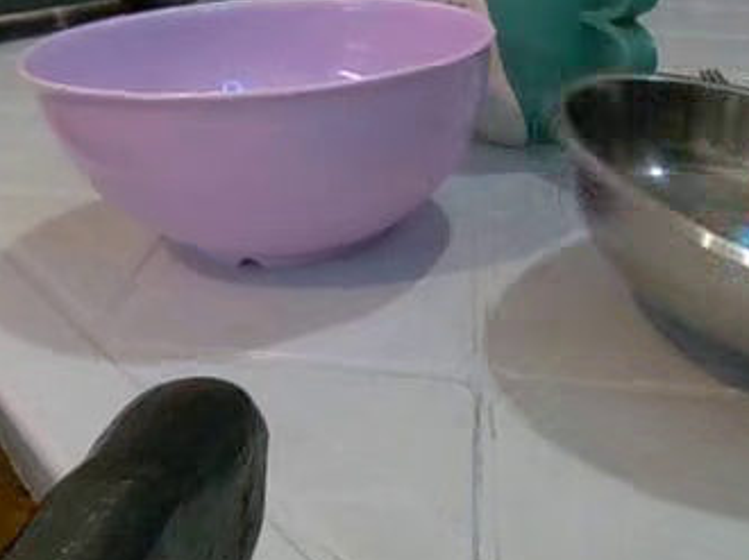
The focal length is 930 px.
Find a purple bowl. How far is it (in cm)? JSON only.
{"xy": [268, 130], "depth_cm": 24.1}
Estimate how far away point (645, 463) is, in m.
0.211
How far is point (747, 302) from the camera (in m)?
0.213
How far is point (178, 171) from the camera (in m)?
0.254
